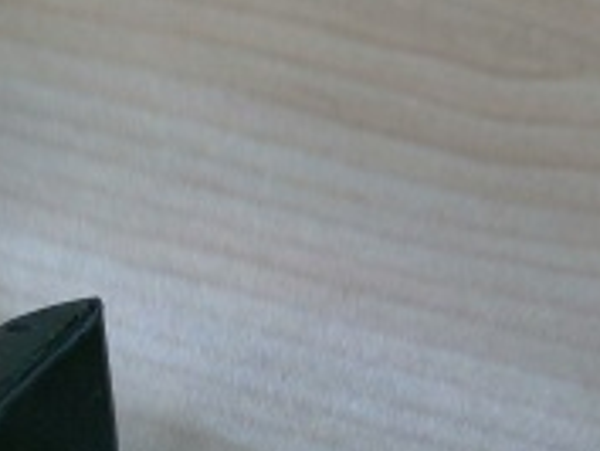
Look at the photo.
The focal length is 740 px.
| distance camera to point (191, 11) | 6 in |
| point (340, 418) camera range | 4 in |
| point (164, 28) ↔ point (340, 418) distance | 3 in |
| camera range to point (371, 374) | 4 in |
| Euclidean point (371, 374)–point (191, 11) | 3 in |
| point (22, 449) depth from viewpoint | 3 in |
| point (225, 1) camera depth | 6 in |
